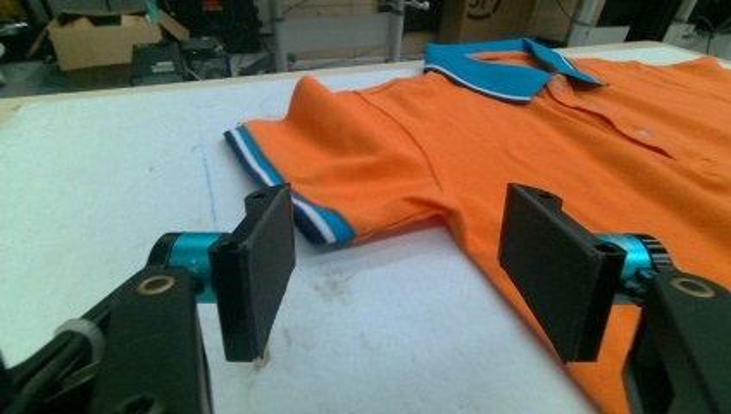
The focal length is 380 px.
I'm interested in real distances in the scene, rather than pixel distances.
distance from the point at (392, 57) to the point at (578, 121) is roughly 164 cm
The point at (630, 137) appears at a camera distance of 29 cm.
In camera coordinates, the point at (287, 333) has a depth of 15 cm.
